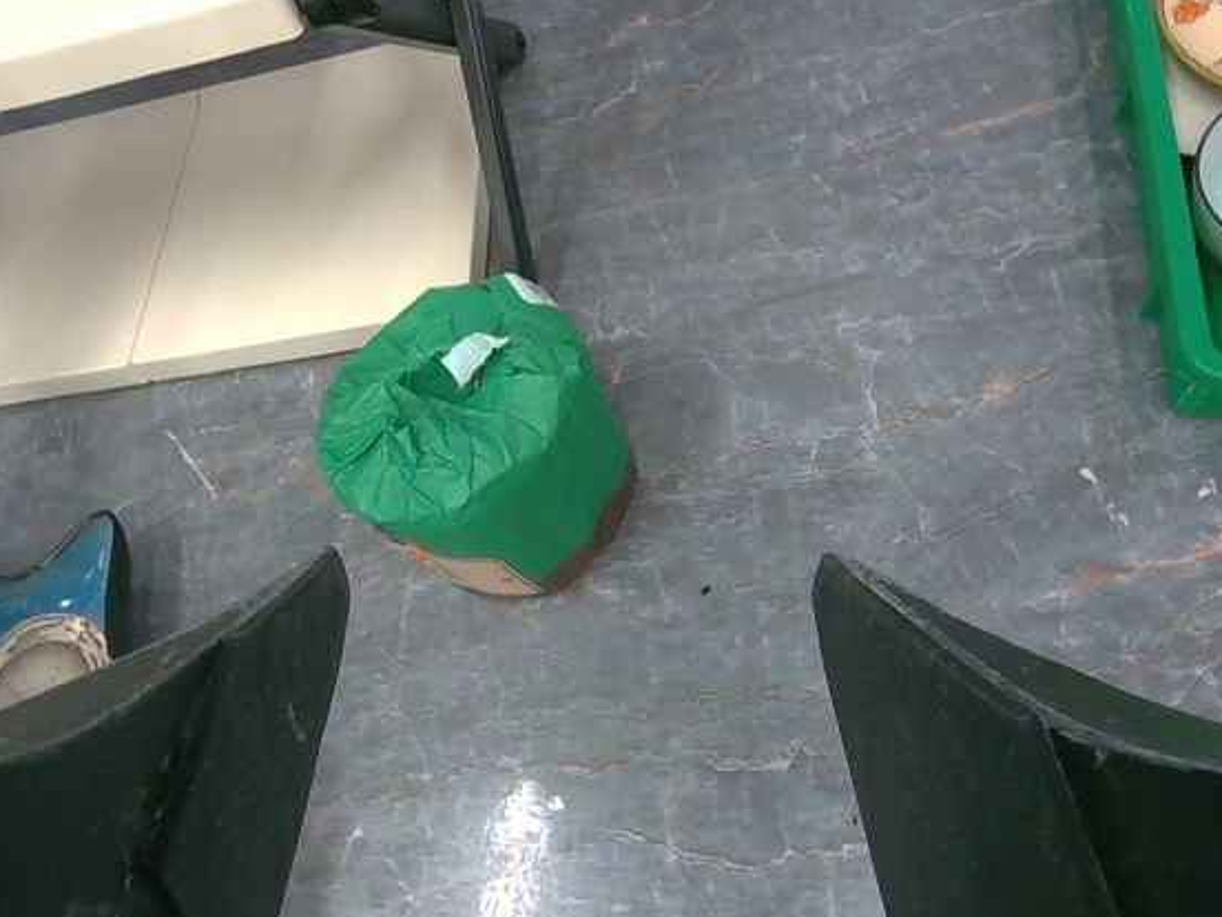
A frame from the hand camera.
Please check if the green roll's width goes beyond 7 cm. Answer: yes
Out of the tray and the cream bottom board at (x=246, y=222), which is closer in? Use a full sentence. Answer: The tray and the cream bottom board at (x=246, y=222) differ in depth, and the closer of them is the tray.
